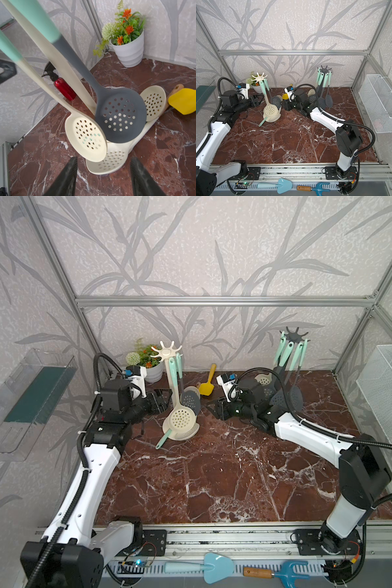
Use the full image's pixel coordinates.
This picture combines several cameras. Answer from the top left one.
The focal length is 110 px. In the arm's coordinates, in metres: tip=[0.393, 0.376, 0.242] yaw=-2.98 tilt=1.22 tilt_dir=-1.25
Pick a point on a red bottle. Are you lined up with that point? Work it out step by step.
Red bottle: pixel (63, 88)
Where the gripper would land, going straight down: (142, 187)
Offset right in the picture: about -0.250 m
Offset up in the picture: about 0.321 m
Picture right, in the arm's axes = (cos(yaw), sin(yaw)) = (cos(-2.98), sin(-2.98)) = (-0.987, -0.161)
Picture up, in the arm's axes = (-sin(yaw), cos(yaw)) = (0.161, -0.987)
Move = offset right * picture right + offset up * picture up = -0.250 * (-0.987, -0.161) + 0.321 * (0.161, -0.987) = (0.298, -0.277) m
New position = tip + move = (0.393, 0.376) + (0.298, -0.277) = (0.691, 0.099) m
Distance to move = sqrt(0.298^2 + (-0.277)^2) = 0.407 m
Lined up (within 0.02 m)? 0.407 >= 0.02, so no
